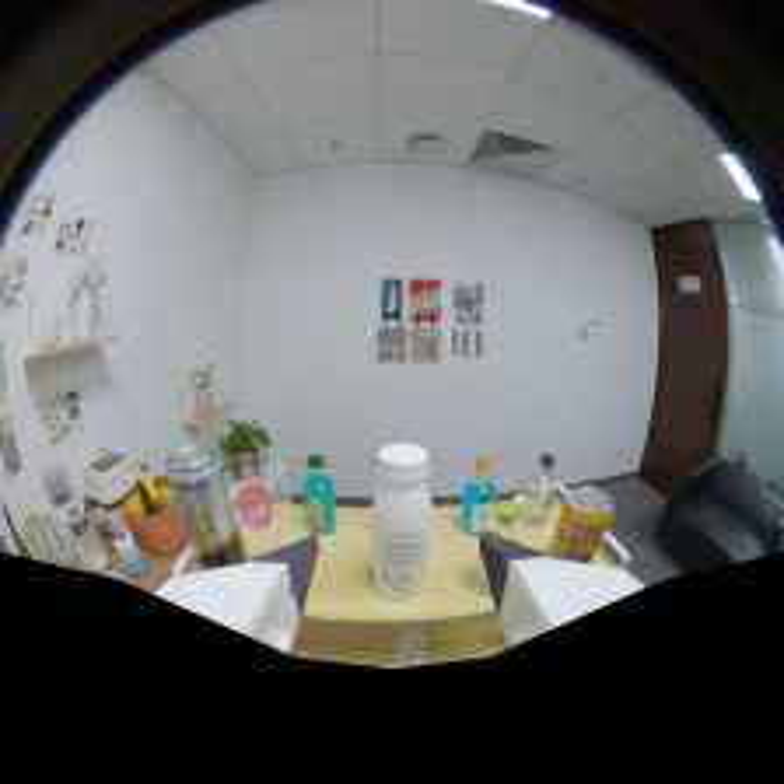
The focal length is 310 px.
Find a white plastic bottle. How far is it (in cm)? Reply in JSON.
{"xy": [400, 523], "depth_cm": 22.4}
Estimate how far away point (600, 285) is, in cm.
194.6
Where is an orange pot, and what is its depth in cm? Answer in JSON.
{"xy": [166, 533], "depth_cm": 57.7}
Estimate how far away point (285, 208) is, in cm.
178.3
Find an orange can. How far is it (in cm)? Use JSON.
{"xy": [586, 512], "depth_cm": 22.1}
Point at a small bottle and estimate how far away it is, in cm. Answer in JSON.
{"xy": [316, 491], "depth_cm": 33.2}
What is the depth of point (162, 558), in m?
0.568
